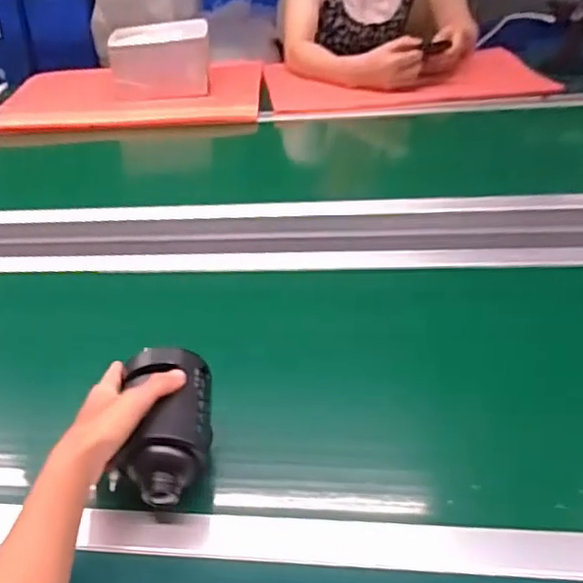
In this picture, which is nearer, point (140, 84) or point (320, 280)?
point (320, 280)

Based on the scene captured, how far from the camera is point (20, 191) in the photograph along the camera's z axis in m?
1.437

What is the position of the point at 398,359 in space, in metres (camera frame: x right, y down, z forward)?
(0.108, 0.077, 0.693)

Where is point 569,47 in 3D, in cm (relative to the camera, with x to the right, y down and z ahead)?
(52.3, -45.4, 149.6)

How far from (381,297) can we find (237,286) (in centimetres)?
15.1

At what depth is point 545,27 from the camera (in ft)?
5.042

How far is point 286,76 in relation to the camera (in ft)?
4.968

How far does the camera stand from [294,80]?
4.913 feet

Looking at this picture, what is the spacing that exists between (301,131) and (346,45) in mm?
207

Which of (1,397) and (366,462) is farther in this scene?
(366,462)

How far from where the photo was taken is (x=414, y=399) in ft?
2.269

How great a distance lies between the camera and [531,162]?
1.552m

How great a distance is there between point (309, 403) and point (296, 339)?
69mm

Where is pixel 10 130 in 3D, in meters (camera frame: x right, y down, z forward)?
(-0.594, -0.336, 1.319)

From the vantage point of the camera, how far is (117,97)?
1360 millimetres

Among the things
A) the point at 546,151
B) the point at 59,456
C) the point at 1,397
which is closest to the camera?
the point at 59,456

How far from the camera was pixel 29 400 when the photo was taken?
599 mm

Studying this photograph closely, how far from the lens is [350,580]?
0.465 metres

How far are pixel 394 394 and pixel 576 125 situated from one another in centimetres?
100.1

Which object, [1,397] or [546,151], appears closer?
[1,397]

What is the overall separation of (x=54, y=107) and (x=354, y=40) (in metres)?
0.743

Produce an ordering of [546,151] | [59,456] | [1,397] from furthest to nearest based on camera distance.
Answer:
[546,151] > [1,397] > [59,456]

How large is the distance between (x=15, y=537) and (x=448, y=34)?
1364 millimetres
